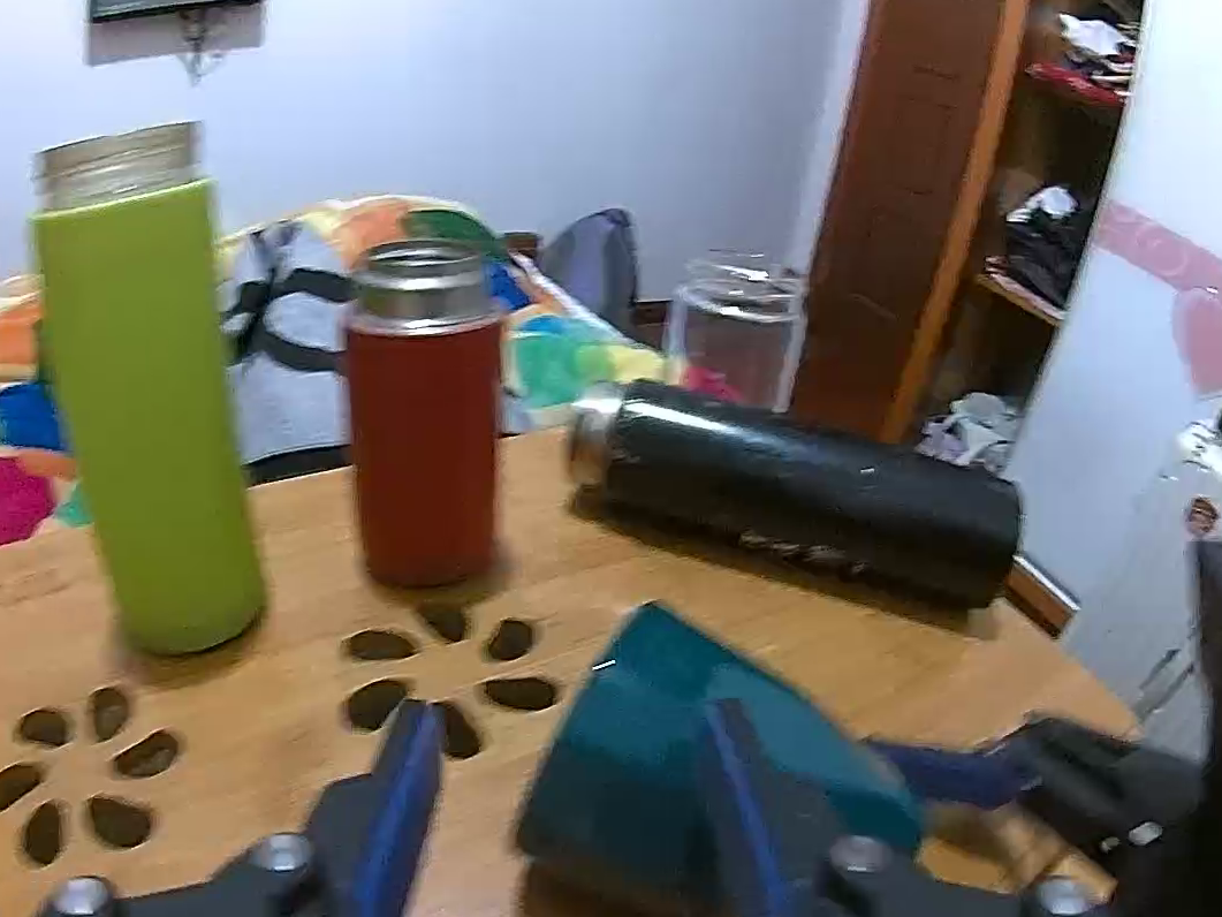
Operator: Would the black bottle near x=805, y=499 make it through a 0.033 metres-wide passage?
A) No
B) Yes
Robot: A)
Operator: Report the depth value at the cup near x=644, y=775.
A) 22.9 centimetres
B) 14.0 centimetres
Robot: B)
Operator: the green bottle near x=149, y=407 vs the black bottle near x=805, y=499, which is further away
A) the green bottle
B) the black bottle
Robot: B)
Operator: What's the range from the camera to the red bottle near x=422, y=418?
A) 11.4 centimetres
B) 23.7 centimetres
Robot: B)
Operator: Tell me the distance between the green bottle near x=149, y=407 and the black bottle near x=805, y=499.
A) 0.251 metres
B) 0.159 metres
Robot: A)
